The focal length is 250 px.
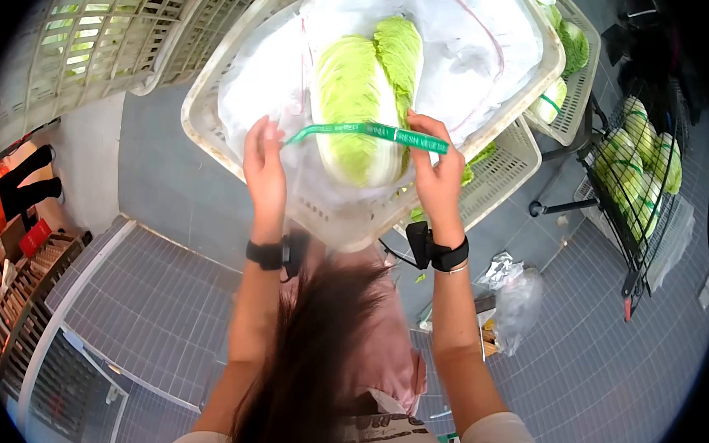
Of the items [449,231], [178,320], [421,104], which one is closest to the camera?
[449,231]

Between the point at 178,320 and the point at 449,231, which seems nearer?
the point at 449,231

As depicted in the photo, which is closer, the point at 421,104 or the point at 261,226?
the point at 261,226

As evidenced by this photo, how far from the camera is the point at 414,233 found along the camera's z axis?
0.36 meters

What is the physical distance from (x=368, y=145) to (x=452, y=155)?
0.10 m

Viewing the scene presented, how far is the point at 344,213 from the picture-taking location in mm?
511

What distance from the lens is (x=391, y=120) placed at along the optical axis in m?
0.29

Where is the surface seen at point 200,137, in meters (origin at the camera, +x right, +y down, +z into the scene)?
(-0.253, -0.139, 0.341)

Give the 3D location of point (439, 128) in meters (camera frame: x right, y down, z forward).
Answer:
(0.098, -0.106, 0.264)

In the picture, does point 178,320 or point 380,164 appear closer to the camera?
point 380,164

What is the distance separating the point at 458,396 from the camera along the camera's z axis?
10.02 inches

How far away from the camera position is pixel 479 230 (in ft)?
4.62

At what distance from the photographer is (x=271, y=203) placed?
0.31 meters

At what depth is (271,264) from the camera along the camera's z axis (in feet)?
1.09

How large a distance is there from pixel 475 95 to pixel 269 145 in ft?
1.05

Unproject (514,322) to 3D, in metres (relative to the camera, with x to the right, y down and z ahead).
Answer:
(1.156, 0.718, 1.432)

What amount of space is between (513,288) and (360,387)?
1704 millimetres

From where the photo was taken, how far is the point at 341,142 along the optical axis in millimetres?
294

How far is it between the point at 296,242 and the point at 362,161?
0.15m

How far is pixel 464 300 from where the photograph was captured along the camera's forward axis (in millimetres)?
321

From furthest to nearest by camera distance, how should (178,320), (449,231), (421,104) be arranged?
(178,320) → (421,104) → (449,231)

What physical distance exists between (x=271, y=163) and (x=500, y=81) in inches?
14.65

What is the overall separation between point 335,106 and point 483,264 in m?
1.60
